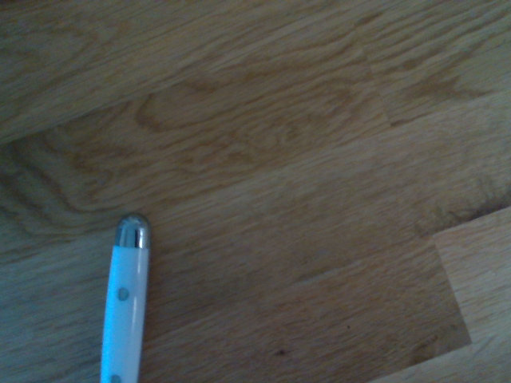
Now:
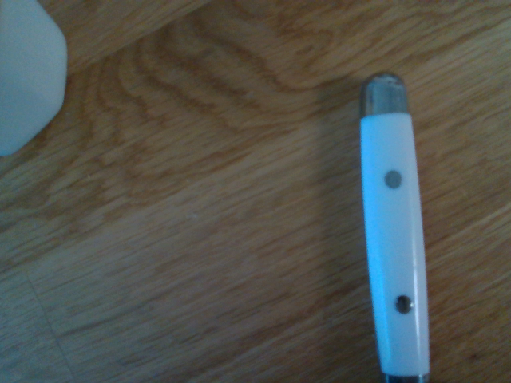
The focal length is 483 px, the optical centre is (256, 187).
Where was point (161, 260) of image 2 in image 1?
out of view
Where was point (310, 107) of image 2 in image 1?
[89, 225]
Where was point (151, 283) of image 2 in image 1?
out of view
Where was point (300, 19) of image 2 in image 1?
[91, 159]
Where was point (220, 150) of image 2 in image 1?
[17, 248]
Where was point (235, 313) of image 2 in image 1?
[12, 367]
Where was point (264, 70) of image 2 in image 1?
[59, 193]
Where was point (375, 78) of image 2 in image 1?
[129, 217]
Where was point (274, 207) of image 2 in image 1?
[51, 296]
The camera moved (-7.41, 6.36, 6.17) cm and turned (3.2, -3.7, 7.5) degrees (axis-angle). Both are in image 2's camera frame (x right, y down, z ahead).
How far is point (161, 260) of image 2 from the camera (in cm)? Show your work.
Same point in image 1: out of view, so can't triangulate
Depth by eye: about 15.6 cm
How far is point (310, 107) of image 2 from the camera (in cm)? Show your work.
Same point in image 1: (89, 225)
Lens distortion: small
Without the rotation = (89, 225) rotated by (-3.2, 3.7, -7.5) degrees = (130, 270)
Parallax in x = 130 - 310 = -180 px
Pixels from centre = 130 - 256 = -126 px
Depth = (focal length * move right - pixels from centre * move ahead) / parallax = (483 * (-7.41) - (-126) * 6.17) / (-180) = (-3579.03 - (-777.42)) / (-180) = -2801.61 / (-180) = 15.6 cm
